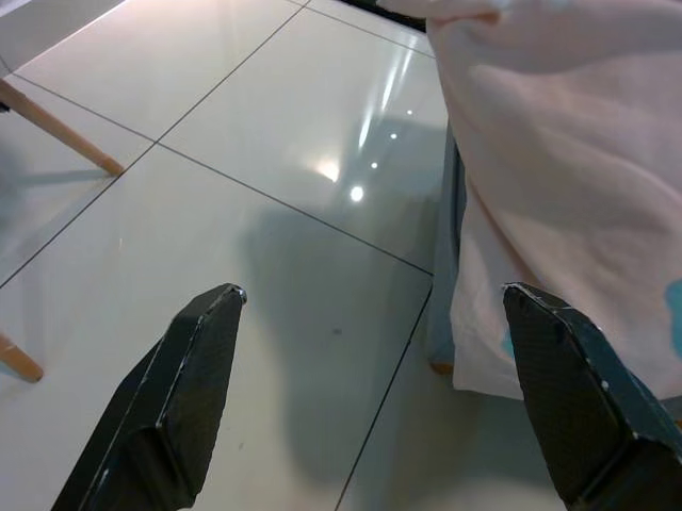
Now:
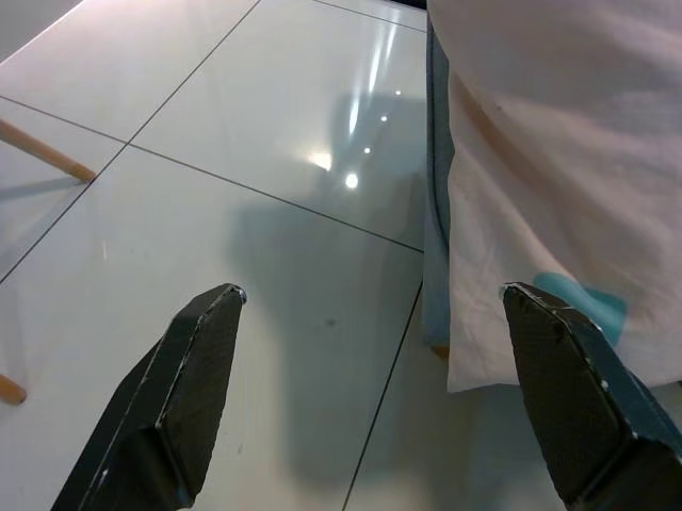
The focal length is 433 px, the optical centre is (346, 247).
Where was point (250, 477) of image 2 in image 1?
[247, 470]
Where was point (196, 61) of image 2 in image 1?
[226, 69]
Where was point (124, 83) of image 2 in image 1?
[155, 84]
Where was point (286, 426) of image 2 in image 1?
[284, 425]
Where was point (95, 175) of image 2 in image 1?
[123, 169]
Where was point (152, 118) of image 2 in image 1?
[180, 120]
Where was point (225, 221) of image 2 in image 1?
[241, 225]
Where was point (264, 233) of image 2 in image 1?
[278, 240]
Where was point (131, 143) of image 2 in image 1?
[159, 142]
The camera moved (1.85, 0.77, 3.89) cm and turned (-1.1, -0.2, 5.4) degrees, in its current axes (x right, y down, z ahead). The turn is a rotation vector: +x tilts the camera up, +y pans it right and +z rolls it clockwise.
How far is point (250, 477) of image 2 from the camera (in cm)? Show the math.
Match in image 1: (247, 470)
Lens distortion: small
Corrected for the turn = (247, 470) rotated by (1.1, 0.2, -5.4) degrees = (270, 468)
Shift in x = 270 - 250 = 20 px
Pixels from centre = 270 - 346 = -76 px
Depth = (focal length × move right - pixels from centre × move ahead) / shift = (433 × 1.85 - (-76) × 3.89) / 20 = (801.05 - (-295.64)) / 20 = 1096.69 / 20 = 54.8 cm
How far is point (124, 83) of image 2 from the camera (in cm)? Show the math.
Match in image 1: (155, 84)
Lens distortion: small
Corrected for the turn = (155, 84) rotated by (1.1, 0.2, -5.4) degrees = (141, 94)
Shift in x = 141 - 124 = 17 px
Pixels from centre = 141 - 346 = -205 px
Depth = (focal length × move right - pixels from centre × move ahead) / shift = (433 × 1.85 - (-205) × 3.89) / 17 = (801.05 - (-797.45)) / 17 = 1598.5 / 17 = 94.0 cm
